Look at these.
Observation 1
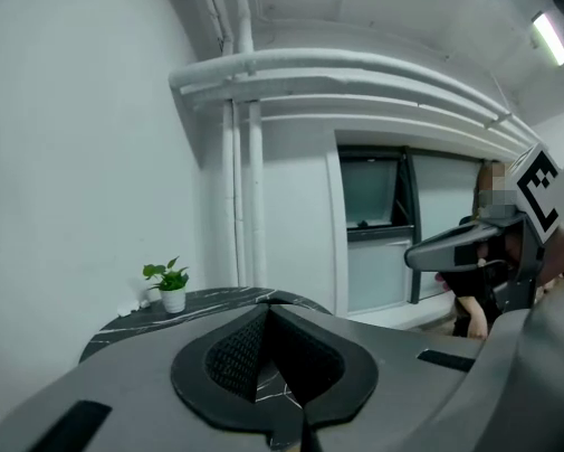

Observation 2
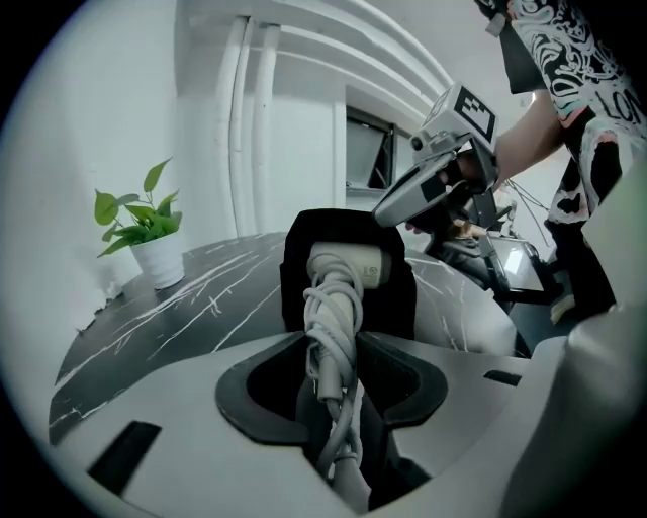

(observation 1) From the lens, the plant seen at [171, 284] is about 0.53 m away.
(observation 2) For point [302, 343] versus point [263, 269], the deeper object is point [263, 269].
